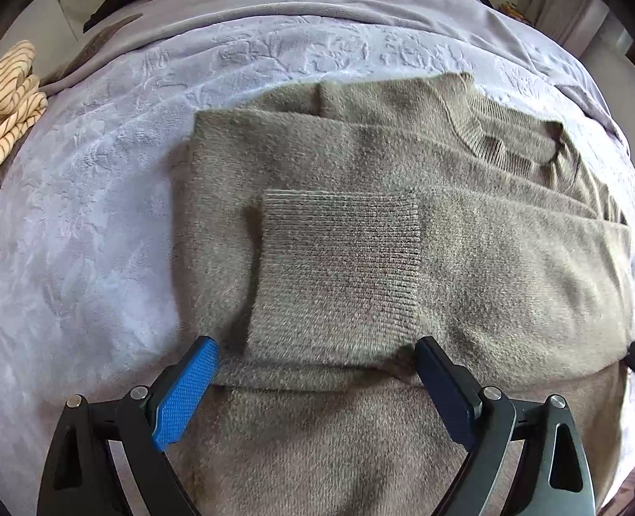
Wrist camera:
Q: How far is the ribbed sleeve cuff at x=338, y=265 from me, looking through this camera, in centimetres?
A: 11cm
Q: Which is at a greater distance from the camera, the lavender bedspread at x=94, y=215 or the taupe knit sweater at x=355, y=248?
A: the lavender bedspread
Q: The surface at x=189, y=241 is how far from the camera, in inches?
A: 5in
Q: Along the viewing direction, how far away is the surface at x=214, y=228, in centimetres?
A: 13cm
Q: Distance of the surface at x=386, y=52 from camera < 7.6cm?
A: no
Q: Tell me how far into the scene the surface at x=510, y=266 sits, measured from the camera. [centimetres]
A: 11cm
